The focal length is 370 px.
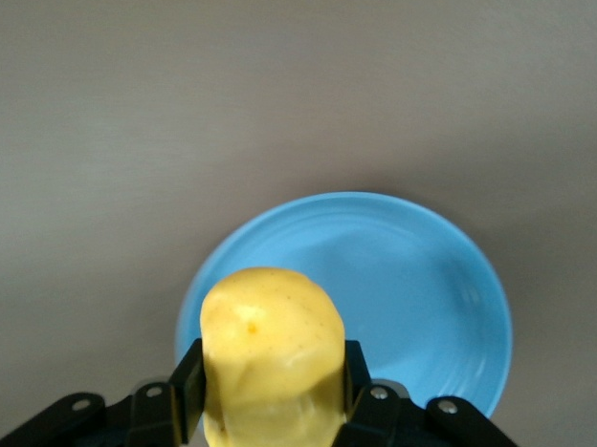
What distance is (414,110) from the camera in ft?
0.718

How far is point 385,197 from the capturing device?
20.5cm

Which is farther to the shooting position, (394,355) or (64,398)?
(394,355)

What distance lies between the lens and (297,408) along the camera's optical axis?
0.417 feet

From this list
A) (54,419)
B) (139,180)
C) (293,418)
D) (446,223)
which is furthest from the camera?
(139,180)

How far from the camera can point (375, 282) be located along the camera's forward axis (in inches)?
9.08

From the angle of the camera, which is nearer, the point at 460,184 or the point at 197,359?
the point at 197,359

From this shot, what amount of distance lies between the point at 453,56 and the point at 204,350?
206mm

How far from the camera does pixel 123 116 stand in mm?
222

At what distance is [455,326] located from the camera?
0.229 m

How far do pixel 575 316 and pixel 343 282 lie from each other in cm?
15.6

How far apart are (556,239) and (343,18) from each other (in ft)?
0.619

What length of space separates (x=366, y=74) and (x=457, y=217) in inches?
4.06

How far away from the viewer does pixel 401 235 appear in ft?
0.726

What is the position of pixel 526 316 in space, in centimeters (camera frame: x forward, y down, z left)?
(23.9, 6.1, -15.0)

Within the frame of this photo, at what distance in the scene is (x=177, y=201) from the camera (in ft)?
0.754

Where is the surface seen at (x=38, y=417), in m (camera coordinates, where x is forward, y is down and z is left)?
(0.103, 0.054, 0.072)

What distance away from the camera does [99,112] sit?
0.222 meters

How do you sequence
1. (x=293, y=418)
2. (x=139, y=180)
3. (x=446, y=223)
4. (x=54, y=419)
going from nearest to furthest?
(x=54, y=419)
(x=293, y=418)
(x=446, y=223)
(x=139, y=180)

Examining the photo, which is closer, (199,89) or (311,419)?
(311,419)

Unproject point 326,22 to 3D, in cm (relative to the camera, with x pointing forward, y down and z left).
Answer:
(21.1, -11.6, -1.6)

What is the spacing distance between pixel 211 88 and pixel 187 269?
0.370 ft

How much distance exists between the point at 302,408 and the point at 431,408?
1.76 inches
